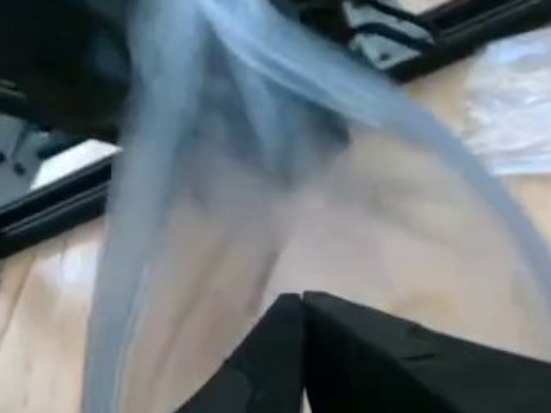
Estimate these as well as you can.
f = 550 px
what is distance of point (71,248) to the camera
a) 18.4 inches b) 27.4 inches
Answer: a
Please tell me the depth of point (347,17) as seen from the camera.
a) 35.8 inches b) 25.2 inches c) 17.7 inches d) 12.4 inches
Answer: c
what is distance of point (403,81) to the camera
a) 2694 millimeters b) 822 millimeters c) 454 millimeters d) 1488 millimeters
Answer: c
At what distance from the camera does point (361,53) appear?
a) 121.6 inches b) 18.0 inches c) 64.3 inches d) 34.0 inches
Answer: b
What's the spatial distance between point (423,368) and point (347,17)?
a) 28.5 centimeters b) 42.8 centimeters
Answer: b
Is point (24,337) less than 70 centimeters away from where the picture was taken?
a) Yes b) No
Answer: a
